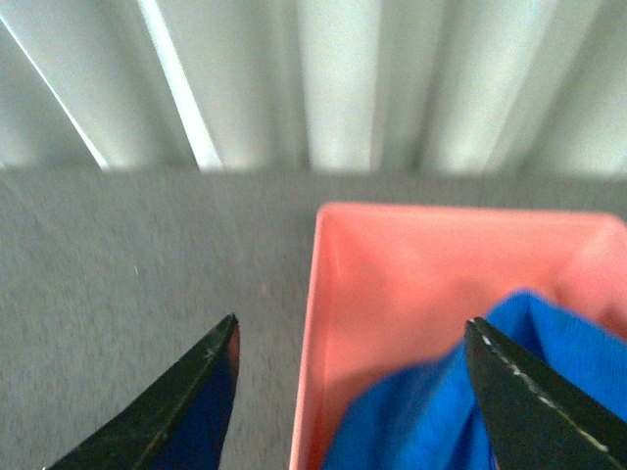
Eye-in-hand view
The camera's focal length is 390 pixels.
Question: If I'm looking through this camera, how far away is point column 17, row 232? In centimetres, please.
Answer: 54.5 cm

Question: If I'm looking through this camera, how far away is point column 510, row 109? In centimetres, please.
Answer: 38.9 cm

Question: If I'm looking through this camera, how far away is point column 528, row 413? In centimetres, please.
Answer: 7.4 cm

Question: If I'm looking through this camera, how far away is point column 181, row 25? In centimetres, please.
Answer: 36.5 cm

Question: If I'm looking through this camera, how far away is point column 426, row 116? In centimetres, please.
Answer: 44.7 cm

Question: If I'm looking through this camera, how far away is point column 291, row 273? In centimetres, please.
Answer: 48.4 cm

